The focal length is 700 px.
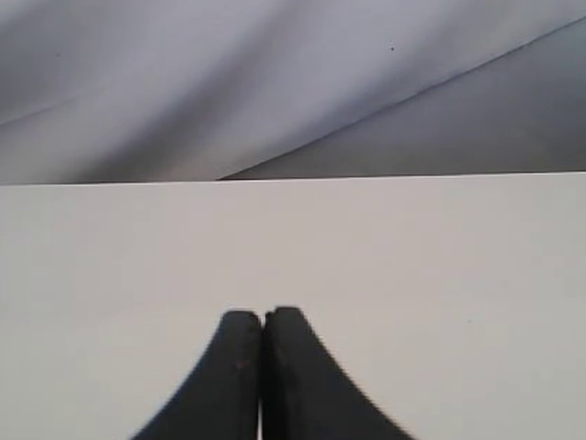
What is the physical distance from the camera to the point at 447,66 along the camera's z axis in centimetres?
94.7

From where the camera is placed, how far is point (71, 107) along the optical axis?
0.934 metres

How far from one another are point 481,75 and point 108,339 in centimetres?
67.6

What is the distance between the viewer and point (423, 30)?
3.028 feet

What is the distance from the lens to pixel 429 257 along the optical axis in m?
0.567

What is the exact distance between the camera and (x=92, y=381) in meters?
0.436

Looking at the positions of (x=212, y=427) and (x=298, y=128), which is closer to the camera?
(x=212, y=427)

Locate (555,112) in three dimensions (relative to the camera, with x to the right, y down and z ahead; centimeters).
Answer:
(36.2, -14.9, 99.1)

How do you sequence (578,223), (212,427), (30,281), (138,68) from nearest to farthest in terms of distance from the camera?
(212,427)
(30,281)
(578,223)
(138,68)

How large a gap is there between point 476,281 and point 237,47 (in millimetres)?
512

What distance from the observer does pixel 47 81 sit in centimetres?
91.8

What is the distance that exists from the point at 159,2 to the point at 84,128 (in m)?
0.202

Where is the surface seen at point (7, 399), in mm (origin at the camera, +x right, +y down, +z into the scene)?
(-173, 109, 421)

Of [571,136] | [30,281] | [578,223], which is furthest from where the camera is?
[571,136]

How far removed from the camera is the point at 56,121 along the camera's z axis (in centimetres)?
94.1

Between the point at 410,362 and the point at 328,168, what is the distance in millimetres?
577

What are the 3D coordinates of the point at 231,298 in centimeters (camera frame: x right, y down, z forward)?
(-4.5, 5.8, 51.6)

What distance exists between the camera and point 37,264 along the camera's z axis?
563mm

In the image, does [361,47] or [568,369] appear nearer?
[568,369]

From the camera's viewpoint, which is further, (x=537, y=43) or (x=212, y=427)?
(x=537, y=43)

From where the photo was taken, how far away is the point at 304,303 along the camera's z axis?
510 mm

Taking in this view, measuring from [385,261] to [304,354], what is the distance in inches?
18.42

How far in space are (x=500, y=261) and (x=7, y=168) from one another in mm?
703
